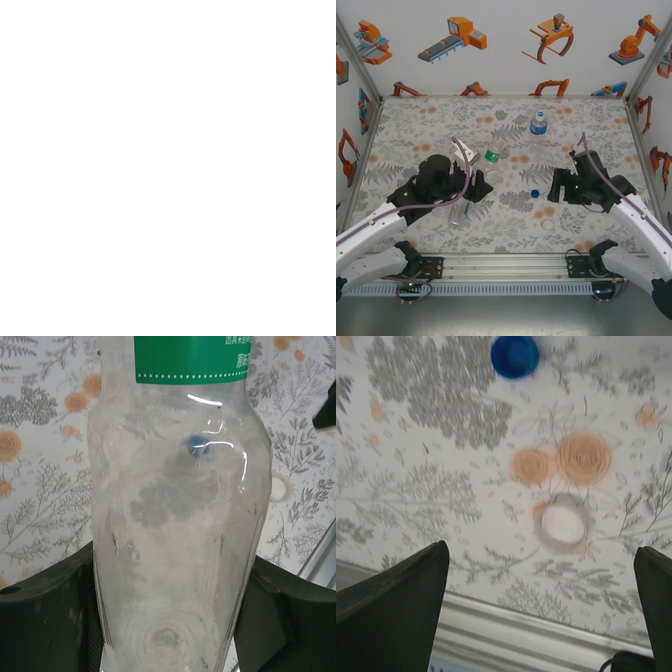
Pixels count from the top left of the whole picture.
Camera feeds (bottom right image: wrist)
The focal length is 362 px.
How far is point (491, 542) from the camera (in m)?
0.31
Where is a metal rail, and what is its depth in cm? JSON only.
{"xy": [525, 639], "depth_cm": 33.8}
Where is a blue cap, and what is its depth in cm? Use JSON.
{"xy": [515, 353], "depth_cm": 24.5}
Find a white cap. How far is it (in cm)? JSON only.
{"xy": [562, 521], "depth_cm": 28.1}
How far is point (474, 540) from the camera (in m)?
0.32
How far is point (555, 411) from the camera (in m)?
0.25
